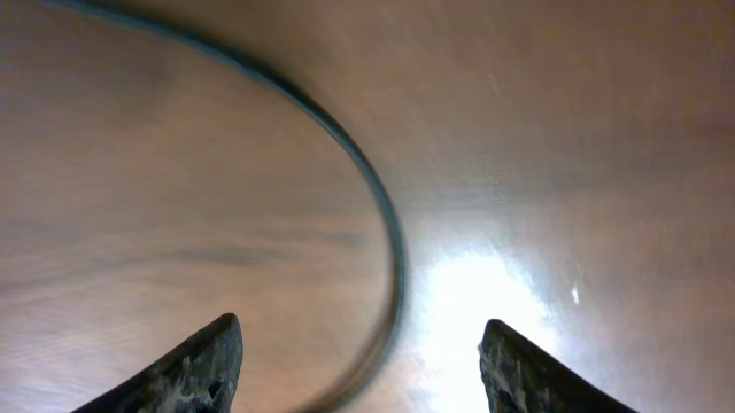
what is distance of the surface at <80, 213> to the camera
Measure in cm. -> 17.0 cm.
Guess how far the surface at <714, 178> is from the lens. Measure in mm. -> 192 mm.
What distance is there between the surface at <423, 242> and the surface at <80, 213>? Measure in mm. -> 162 mm.
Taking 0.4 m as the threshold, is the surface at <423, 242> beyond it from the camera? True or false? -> False.
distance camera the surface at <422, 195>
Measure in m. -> 0.181 m.
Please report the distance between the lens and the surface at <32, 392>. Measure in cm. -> 19.4 cm.
